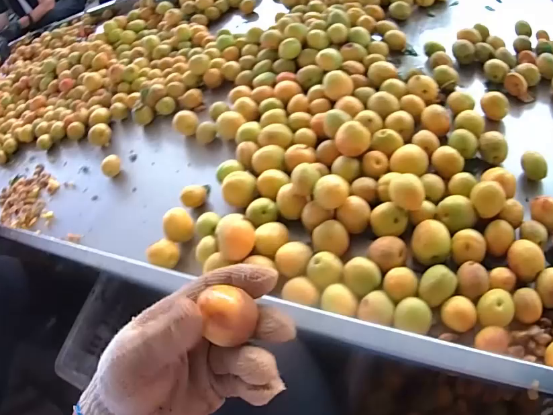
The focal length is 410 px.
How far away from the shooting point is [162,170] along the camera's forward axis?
0.72 meters

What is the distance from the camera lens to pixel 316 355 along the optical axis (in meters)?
0.42

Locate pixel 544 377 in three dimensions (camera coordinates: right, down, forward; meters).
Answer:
(0.268, 0.149, 0.312)

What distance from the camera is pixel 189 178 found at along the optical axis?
0.69 metres

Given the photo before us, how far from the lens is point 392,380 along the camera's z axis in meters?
0.63

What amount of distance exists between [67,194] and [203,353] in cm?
66.2

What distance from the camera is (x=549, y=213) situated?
0.42 metres

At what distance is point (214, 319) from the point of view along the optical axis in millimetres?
228

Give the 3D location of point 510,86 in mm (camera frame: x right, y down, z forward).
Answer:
(387, -209, 578)

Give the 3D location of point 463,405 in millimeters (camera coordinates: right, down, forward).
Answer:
(312, 301, 558)

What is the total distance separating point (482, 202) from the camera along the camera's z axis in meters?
0.45

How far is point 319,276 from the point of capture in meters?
0.47

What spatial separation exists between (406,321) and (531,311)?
14.5 centimetres

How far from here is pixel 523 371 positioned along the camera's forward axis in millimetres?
323
